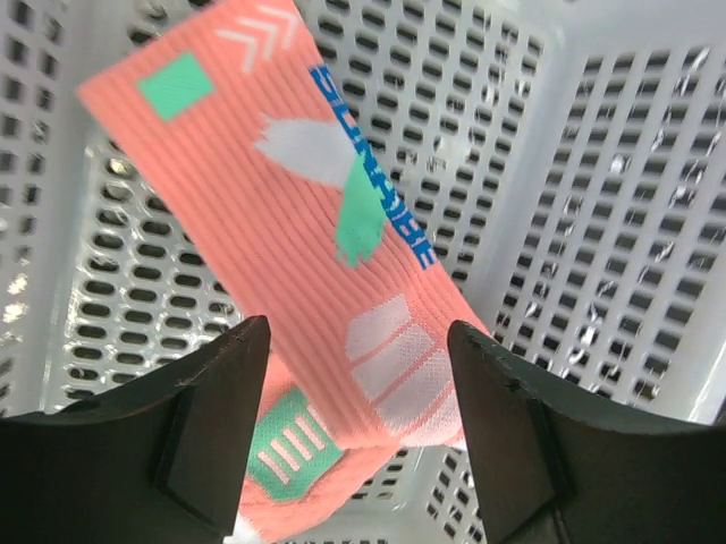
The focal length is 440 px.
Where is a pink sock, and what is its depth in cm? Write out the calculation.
Pixel: (220, 112)
Edges: (174, 30), (428, 445)
Apparent span = √((428 − 174)² + (445 − 30)²) = 487 px
Physical span ≈ 18.3 cm
Depth = focal length × physical span / apparent span = 440 × 18.3 / 487 = 16.5 cm
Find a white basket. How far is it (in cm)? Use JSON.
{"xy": [546, 130], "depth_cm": 21.3}
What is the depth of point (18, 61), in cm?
12.7
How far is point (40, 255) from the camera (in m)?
0.156
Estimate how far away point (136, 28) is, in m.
0.157
